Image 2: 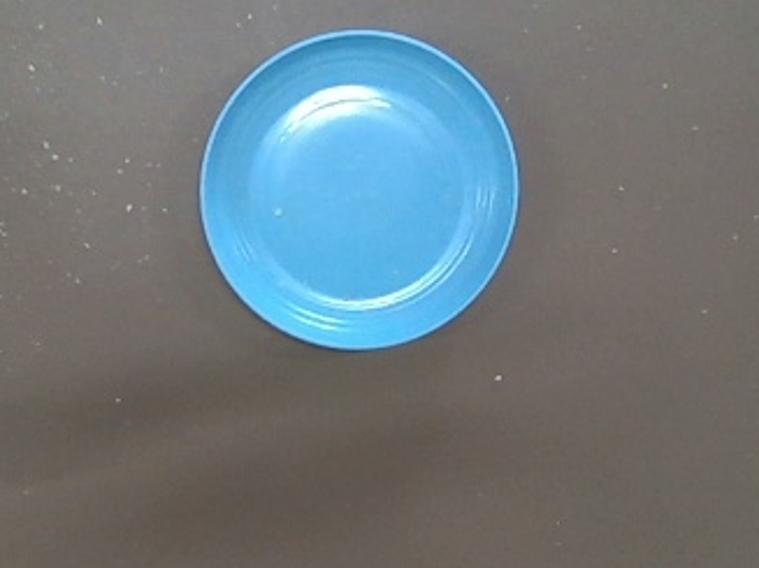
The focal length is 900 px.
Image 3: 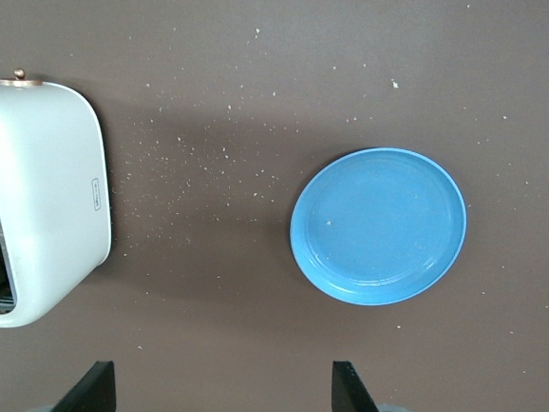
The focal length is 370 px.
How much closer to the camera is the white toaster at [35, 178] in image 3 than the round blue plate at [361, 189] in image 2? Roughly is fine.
26 cm.
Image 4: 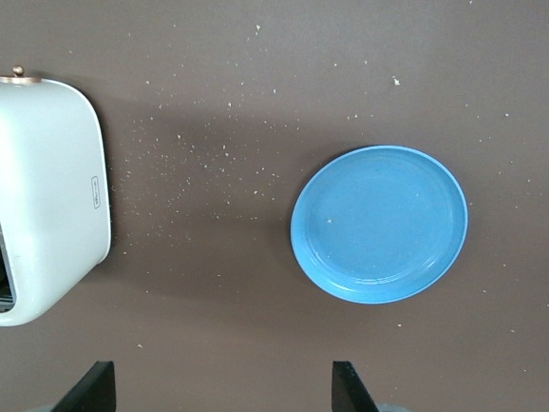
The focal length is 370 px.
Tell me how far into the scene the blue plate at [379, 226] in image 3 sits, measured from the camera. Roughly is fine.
Approx. 44 cm.
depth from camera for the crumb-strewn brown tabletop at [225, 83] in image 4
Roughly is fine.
Approx. 40 cm.
